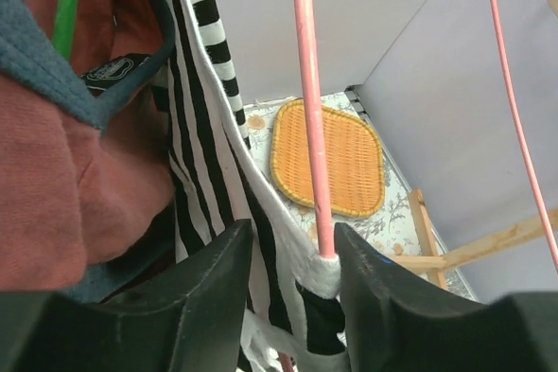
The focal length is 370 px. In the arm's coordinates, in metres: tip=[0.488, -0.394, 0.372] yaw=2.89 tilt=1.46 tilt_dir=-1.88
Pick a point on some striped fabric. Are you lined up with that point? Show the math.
Striped fabric: pixel (293, 316)
Spot straight below the gripper: (174, 349)
Gap right in the image ≈ 0.000 m
Gap up in the image ≈ -0.034 m (measured in the arm's xy plane; from this camera angle, the point appears above the landing spot)
Image right, in the arm's axes = (cos(yaw), sin(yaw)) = (cos(2.89), sin(2.89)) = (-0.969, 0.249)
Image up, in the arm's axes = (-sin(yaw), cos(yaw)) = (-0.249, -0.969)
Move = gap right · image right + gap up · image up = 0.000 · (-0.969, 0.249) + (-0.034) · (-0.249, -0.969) = (0.008, 0.033) m
Goal = tip + move = (0.488, -0.394) + (0.008, 0.033) = (0.496, -0.361) m
Length of the move = √(0.008² + 0.033²) = 0.034 m
Lined up (within 0.02 m)? 0.034 ≥ 0.02, so no
